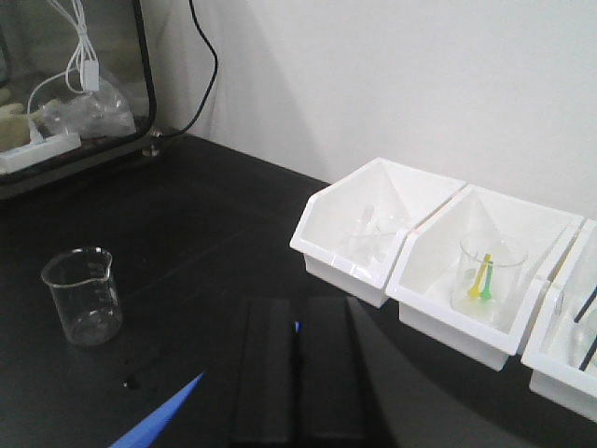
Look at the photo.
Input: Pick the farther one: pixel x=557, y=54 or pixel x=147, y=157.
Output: Pixel x=147, y=157
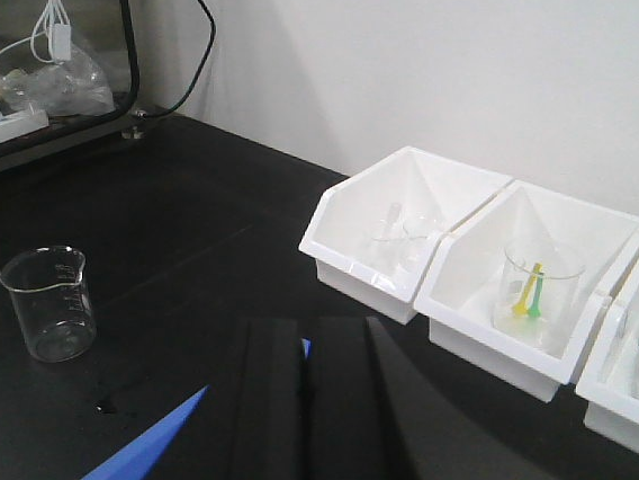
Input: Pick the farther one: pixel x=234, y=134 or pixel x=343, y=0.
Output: Pixel x=234, y=134
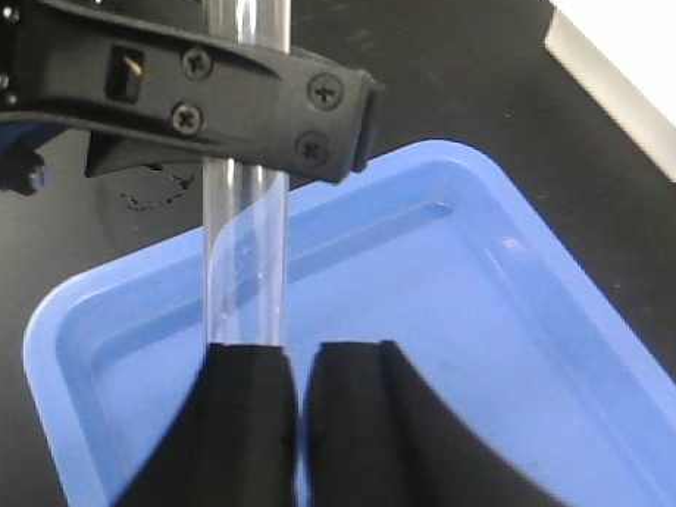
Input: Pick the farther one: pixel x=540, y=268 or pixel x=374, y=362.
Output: Pixel x=540, y=268
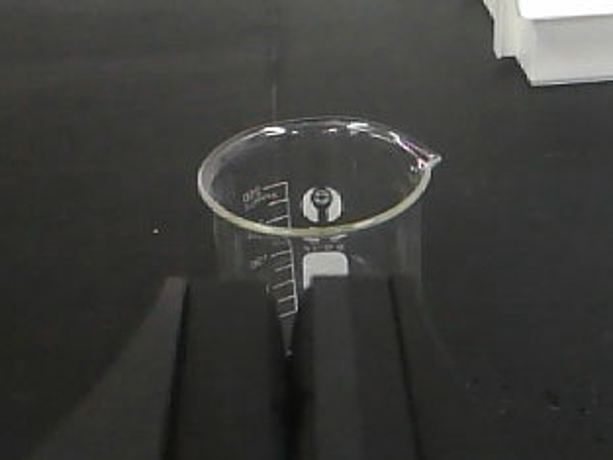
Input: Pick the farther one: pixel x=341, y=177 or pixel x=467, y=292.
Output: Pixel x=467, y=292
